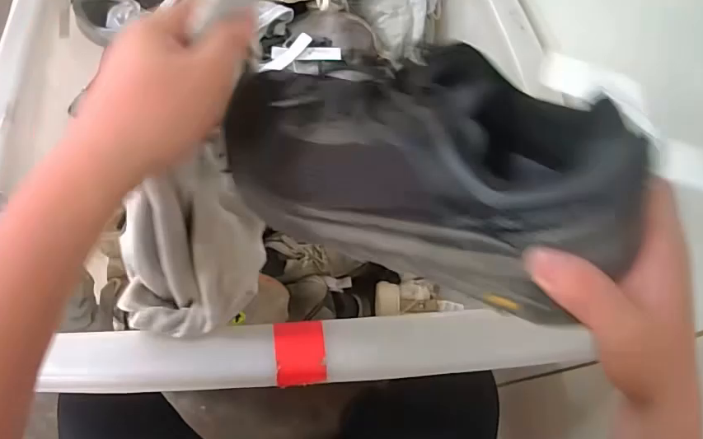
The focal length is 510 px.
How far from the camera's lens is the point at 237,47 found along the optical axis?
274mm

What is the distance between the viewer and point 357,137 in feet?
0.875

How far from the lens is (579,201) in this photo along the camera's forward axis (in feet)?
0.694

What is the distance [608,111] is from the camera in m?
0.213

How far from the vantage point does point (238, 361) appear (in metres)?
0.458

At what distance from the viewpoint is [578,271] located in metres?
0.219

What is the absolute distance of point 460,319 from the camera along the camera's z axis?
499mm

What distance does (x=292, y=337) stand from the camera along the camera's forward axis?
1.547 feet

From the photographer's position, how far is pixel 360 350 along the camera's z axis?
1.549 feet
